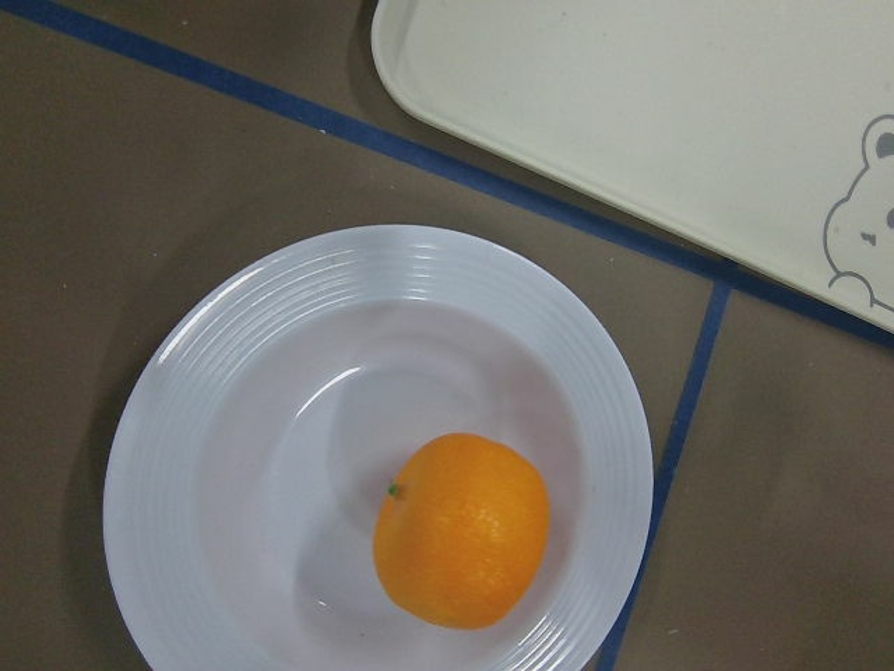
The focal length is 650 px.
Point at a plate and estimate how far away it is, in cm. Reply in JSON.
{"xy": [368, 341], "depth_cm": 27.1}
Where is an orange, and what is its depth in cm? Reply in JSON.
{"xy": [464, 516], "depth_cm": 23.6}
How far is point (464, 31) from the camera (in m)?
0.287
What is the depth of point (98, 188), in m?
0.261
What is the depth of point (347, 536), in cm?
27.3
